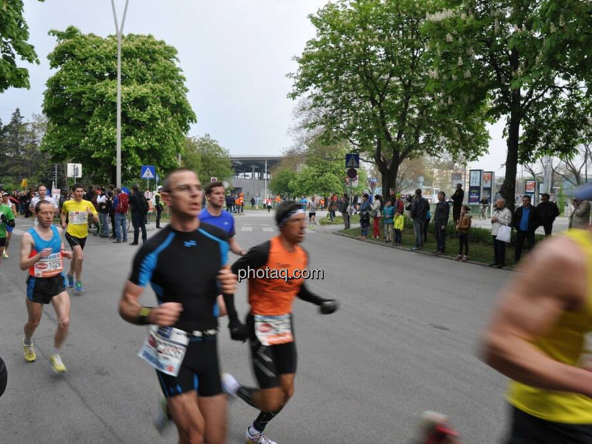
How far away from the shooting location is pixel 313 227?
97.8 ft

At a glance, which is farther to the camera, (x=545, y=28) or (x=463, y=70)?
(x=463, y=70)

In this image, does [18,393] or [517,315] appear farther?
[18,393]

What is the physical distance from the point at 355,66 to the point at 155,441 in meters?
21.4

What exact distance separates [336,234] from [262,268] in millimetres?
21177

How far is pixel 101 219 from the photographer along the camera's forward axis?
2007 cm

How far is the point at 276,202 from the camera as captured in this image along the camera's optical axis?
2691 inches

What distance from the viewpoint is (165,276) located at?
2.88 meters

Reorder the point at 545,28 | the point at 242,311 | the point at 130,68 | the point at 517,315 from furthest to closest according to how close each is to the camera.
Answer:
the point at 130,68 > the point at 545,28 > the point at 242,311 > the point at 517,315

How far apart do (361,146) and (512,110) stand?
9.89 metres

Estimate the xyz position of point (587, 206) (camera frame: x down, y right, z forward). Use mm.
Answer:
(-331, 6280, 10832)

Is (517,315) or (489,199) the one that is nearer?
(517,315)

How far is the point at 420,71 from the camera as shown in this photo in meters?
22.2

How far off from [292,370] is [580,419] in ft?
7.01

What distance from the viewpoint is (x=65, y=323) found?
5.17 metres

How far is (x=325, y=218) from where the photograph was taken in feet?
131

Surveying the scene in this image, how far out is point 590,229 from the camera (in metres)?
1.68

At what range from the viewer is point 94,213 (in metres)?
9.50

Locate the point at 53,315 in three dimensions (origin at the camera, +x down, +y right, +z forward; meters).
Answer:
(1.41, -3.68, 7.50)

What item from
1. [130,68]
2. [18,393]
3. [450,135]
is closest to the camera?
[18,393]

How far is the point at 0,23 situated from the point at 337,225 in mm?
21745

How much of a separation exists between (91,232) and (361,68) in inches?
558

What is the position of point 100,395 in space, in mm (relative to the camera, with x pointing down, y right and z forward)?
(1576, -1781, 4491)
